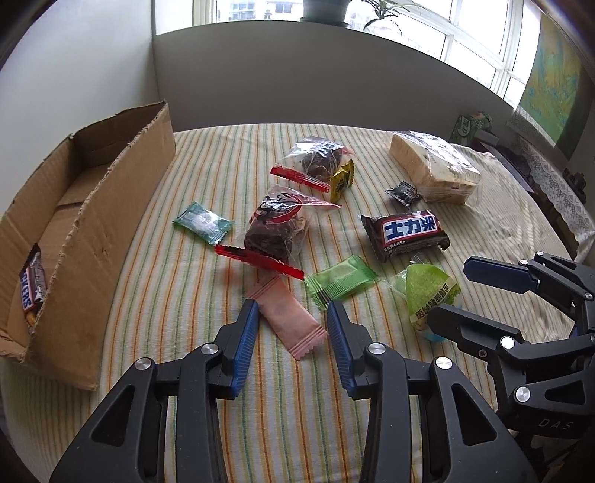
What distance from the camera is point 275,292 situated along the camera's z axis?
12.9 centimetres

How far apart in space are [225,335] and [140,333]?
63 millimetres

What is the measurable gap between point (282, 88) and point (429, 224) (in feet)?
2.04

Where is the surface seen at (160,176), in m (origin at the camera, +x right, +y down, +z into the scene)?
(-0.129, -0.068, 0.187)

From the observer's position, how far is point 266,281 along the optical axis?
13.4 cm

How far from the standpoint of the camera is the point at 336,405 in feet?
0.31

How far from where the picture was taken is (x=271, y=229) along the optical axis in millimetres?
126

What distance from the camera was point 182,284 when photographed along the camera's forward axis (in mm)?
130

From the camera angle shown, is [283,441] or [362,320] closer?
[283,441]

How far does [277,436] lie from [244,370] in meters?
0.04

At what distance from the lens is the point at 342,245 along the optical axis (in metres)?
0.16

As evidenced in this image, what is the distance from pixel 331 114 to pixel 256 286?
27.67 inches

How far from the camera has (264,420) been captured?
0.09 metres

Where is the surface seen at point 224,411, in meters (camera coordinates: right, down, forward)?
(-0.034, 0.081, 0.088)

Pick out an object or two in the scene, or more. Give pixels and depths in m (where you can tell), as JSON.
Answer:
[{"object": "cardboard box", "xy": [93, 238]}, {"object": "pink packet", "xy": [288, 316], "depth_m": 0.120}]

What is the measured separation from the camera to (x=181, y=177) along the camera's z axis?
0.20m

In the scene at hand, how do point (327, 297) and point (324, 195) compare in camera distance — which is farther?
point (324, 195)

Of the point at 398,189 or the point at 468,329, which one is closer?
the point at 468,329
